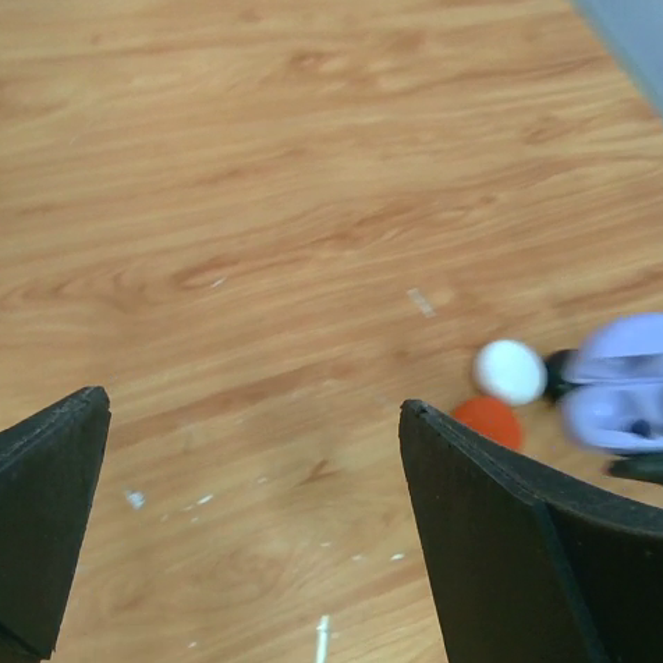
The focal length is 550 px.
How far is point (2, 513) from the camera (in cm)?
9.0
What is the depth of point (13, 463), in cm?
9.4
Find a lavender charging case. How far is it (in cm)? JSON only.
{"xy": [628, 369], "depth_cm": 16.4}
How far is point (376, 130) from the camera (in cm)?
48.5
